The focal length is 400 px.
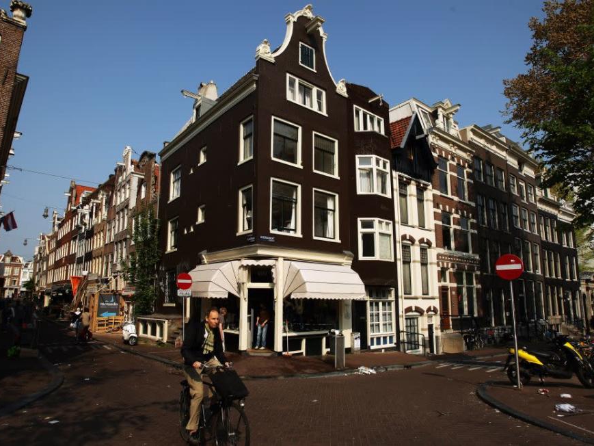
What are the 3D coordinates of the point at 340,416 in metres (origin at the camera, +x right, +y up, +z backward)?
(0.89, -3.99, -8.27)

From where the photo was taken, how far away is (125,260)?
1324 inches

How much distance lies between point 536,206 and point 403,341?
86.2 feet

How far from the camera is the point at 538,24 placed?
1848 centimetres

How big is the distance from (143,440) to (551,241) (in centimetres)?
4495

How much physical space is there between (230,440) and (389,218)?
57.7ft

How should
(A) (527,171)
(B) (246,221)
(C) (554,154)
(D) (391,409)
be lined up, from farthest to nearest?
1. (A) (527,171)
2. (B) (246,221)
3. (C) (554,154)
4. (D) (391,409)

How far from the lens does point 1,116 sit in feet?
42.7

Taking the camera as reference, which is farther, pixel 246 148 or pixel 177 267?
pixel 177 267

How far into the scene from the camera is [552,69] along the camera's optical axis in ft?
47.0

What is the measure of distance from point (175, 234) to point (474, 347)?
67.1ft

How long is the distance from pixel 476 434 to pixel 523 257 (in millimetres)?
32862

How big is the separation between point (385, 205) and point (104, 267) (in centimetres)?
3149

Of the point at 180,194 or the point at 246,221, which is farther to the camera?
the point at 180,194

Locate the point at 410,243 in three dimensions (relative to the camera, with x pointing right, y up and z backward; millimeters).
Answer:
(6586, -1163, -23353)

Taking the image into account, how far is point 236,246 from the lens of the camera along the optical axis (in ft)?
59.9

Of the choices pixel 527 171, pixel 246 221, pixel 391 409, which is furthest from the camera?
pixel 527 171

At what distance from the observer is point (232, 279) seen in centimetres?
1727

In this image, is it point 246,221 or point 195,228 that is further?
point 195,228

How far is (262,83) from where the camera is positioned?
1823 cm

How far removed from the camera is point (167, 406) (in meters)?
8.72

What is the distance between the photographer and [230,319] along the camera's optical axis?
18.7m

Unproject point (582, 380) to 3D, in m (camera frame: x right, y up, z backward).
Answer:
(7.71, -4.26, -10.97)
